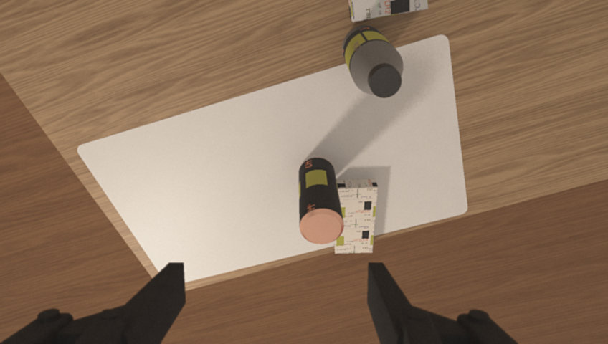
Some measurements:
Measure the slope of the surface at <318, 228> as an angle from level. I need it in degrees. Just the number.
0
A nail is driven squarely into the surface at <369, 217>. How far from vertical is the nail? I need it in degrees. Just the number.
0
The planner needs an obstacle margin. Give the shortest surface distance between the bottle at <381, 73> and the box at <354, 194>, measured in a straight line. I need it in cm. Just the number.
16.5
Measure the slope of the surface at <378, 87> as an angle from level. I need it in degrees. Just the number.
0
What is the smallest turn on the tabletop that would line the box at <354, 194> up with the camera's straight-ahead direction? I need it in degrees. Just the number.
1
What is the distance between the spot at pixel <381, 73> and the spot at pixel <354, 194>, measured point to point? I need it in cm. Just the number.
24.2
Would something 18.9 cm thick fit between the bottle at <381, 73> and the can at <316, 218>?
no
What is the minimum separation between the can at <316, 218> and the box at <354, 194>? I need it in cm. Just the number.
0.5
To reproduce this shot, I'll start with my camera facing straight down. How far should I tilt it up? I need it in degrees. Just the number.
30
